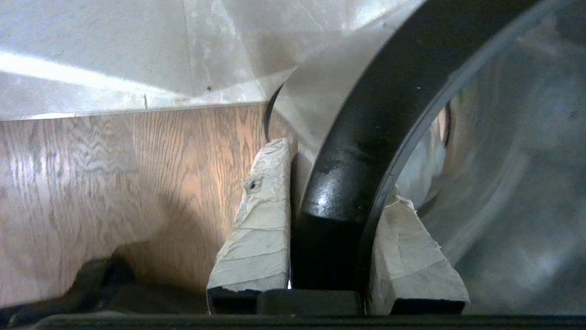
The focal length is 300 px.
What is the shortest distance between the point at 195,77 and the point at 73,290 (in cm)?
47.9

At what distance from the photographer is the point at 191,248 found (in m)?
0.71

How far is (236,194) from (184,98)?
246 mm

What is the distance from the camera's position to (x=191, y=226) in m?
0.70

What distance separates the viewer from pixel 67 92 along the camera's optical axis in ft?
2.02

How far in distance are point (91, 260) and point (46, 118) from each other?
0.33 m

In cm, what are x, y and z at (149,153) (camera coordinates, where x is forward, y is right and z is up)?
(65.8, -32.7, 3.0)

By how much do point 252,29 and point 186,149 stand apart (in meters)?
0.30

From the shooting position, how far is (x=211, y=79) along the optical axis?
648 mm

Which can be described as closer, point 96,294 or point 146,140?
point 96,294

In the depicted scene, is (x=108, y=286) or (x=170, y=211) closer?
(x=108, y=286)

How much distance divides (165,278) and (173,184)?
0.24 m

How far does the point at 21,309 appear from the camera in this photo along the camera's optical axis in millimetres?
484

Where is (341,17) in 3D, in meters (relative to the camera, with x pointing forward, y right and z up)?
(0.668, 0.108, 0.341)

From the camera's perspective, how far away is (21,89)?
23.84 inches

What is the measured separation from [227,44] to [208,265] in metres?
0.52

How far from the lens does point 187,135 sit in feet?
2.17

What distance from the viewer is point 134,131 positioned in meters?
0.65

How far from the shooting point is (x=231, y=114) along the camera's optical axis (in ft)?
2.18

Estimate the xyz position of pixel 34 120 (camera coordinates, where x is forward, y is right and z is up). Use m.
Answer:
(0.618, -0.554, 0.099)
